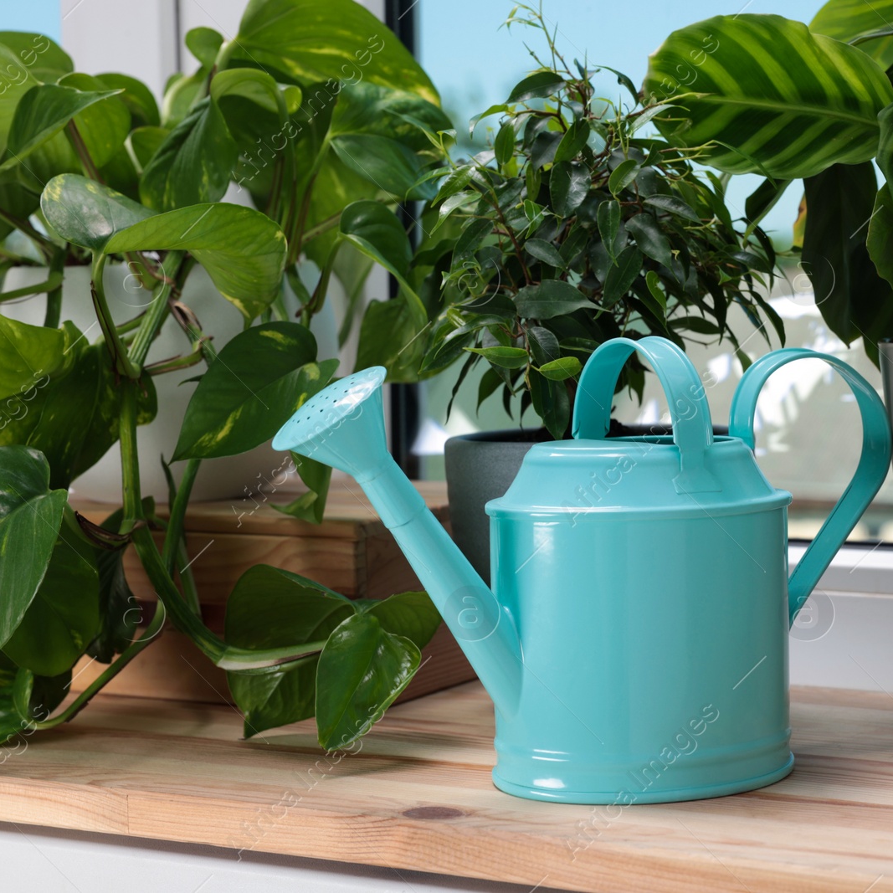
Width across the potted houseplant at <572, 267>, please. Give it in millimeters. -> 250
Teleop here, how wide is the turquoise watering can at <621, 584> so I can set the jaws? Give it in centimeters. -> 26.3
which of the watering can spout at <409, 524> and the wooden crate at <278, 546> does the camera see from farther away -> wooden crate
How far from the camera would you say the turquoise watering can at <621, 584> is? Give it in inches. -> 31.5
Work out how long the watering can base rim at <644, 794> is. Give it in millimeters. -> 139
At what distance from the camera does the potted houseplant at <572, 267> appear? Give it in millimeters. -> 908
